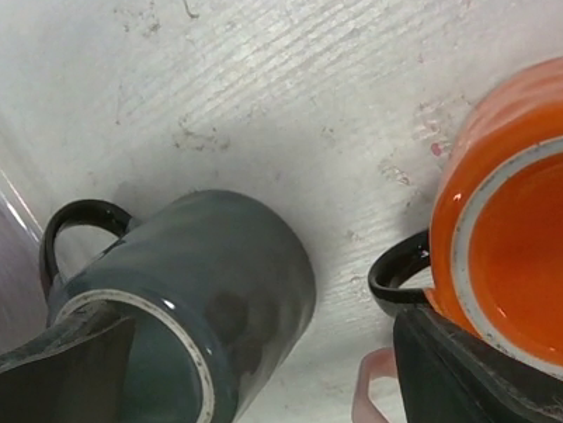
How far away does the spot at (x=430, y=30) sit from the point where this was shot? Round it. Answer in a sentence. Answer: The distance from the camera to the spot at (x=430, y=30) is 23 cm.
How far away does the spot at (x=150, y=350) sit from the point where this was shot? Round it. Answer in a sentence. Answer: The distance from the camera to the spot at (x=150, y=350) is 22 cm.
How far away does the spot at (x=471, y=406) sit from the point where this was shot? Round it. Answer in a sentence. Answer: The distance from the camera to the spot at (x=471, y=406) is 9 cm.
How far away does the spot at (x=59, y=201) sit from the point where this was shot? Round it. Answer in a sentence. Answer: The distance from the camera to the spot at (x=59, y=201) is 32 cm.
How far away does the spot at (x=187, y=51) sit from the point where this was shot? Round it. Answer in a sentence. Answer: The distance from the camera to the spot at (x=187, y=51) is 27 cm.
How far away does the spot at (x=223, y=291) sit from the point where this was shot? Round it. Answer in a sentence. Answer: The distance from the camera to the spot at (x=223, y=291) is 22 cm.
